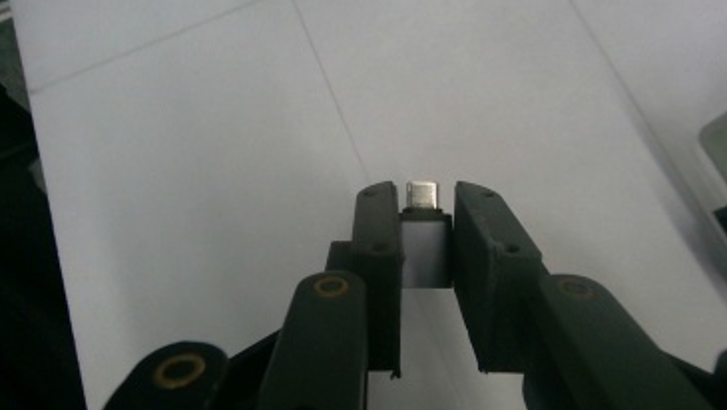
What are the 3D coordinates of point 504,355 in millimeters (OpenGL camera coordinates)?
(25, -27, -76)

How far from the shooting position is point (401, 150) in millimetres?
145

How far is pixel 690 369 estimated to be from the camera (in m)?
0.06

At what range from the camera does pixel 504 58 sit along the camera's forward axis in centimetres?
14.8

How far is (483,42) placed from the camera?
0.15m

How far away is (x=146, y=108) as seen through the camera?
0.531ft

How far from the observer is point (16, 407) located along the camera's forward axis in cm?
16.5

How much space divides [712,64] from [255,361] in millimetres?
167

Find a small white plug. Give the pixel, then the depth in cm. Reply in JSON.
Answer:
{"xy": [423, 243], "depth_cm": 9.6}

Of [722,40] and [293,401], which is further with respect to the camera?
[722,40]

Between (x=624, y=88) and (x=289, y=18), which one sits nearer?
(x=624, y=88)

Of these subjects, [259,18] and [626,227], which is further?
[259,18]

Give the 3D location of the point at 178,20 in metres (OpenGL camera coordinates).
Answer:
(-0.071, 0.071, -0.169)

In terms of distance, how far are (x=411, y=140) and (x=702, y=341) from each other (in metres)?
0.10

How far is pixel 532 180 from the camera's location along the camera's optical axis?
137mm

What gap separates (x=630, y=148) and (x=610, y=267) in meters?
0.04

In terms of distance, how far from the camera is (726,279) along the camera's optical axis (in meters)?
0.12

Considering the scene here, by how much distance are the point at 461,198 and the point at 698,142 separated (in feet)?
0.32
